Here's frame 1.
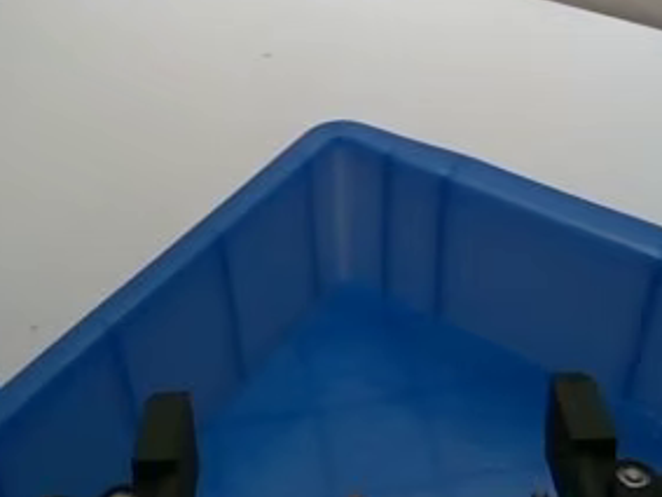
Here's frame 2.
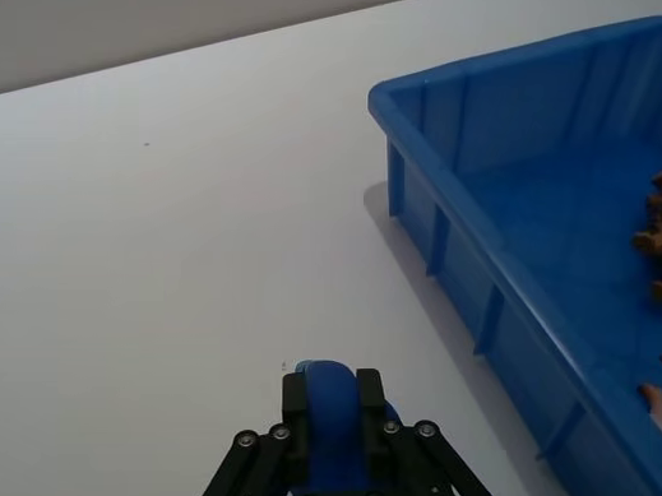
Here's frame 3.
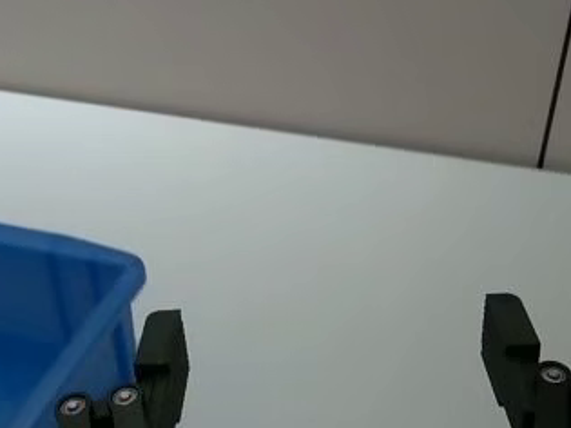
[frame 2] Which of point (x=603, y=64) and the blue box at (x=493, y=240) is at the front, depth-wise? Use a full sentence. Out of point (x=603, y=64) and the blue box at (x=493, y=240), closest to the camera is the blue box at (x=493, y=240).
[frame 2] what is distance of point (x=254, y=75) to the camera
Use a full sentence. The camera sees point (x=254, y=75) at a depth of 38.7cm.
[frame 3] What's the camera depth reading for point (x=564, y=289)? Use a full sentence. The range from the camera to point (x=564, y=289) is 44.8cm.
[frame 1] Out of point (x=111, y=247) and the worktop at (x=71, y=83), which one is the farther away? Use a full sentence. Of point (x=111, y=247) and the worktop at (x=71, y=83), the more remote from the camera is the worktop at (x=71, y=83).
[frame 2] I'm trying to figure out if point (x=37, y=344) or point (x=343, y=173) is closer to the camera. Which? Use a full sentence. Weighing point (x=37, y=344) against point (x=343, y=173) for camera distance, the nearer is point (x=37, y=344).
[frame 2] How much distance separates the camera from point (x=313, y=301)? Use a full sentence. The camera is separated from point (x=313, y=301) by 24.5cm.
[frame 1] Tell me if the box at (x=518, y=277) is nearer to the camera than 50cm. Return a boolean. True
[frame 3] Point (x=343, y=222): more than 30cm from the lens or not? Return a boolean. True
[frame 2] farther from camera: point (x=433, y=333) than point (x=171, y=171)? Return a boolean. False
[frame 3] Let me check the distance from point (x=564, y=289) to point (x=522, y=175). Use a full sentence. As the crow flies, point (x=564, y=289) to point (x=522, y=175) is 11.9cm.
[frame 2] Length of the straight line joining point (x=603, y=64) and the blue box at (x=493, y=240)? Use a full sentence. The 3D distance between point (x=603, y=64) and the blue box at (x=493, y=240) comes to 16.9cm.
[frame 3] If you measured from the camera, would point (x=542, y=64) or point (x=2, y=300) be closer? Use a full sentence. Between point (x=542, y=64) and point (x=2, y=300), the one that comes first in depth is point (x=2, y=300).
